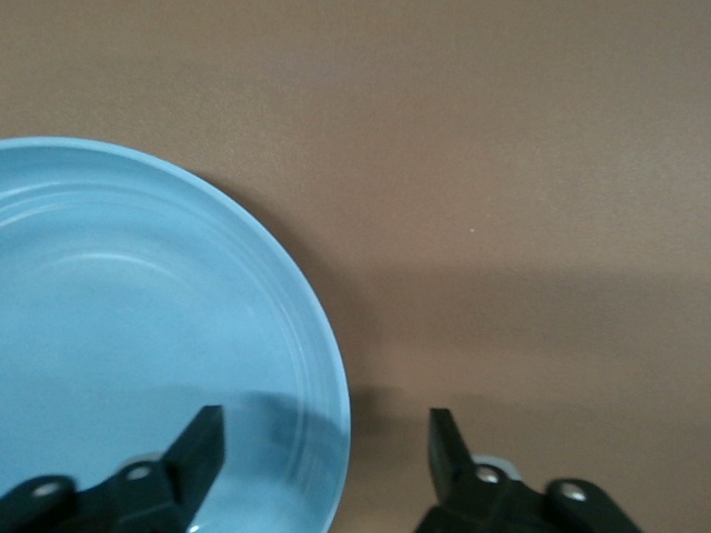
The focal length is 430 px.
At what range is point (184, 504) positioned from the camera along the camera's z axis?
0.118m

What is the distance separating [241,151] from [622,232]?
15.1 cm

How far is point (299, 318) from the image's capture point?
159 millimetres

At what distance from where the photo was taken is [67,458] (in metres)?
0.173

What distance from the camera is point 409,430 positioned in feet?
0.577

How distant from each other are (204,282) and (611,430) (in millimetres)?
174

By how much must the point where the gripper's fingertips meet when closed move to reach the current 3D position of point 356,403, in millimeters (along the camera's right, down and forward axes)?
(10, -5, 11)

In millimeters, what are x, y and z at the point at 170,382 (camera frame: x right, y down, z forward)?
(-75, 45, 170)

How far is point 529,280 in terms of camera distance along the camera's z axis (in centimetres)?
16.8

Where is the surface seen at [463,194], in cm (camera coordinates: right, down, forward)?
(4.1, -2.8, 16.5)

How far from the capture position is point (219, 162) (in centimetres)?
16.5

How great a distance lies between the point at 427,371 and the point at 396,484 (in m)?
0.051

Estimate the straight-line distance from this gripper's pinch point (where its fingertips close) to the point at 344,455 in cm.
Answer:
1.3

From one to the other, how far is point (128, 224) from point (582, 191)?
17.4 cm

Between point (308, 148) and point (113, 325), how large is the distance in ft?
0.339

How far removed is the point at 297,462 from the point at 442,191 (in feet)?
0.392

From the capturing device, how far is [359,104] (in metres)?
0.162

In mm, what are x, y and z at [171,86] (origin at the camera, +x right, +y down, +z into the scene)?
(-71, -69, 162)

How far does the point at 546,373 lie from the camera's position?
0.565 ft

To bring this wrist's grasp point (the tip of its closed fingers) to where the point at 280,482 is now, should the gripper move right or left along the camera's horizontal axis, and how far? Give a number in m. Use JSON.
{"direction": "left", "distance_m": 0.020}

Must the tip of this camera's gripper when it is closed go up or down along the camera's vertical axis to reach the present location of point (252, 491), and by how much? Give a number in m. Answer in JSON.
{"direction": "down", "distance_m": 0.029}

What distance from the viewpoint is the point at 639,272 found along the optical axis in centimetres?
16.7
